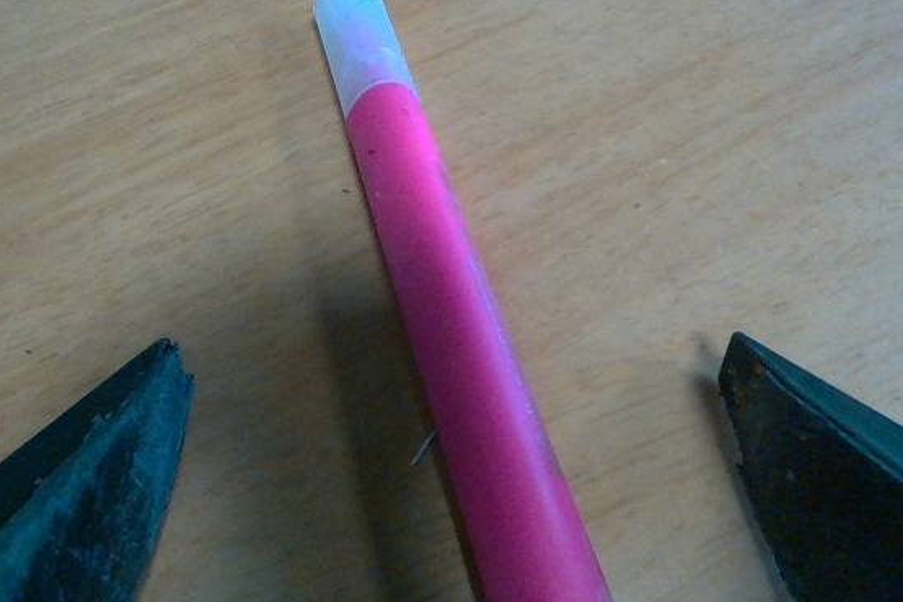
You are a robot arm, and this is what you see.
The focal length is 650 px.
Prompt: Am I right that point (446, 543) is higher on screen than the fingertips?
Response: no

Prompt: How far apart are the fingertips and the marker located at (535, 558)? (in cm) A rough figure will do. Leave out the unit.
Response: 3

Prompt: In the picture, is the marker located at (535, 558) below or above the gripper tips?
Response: below

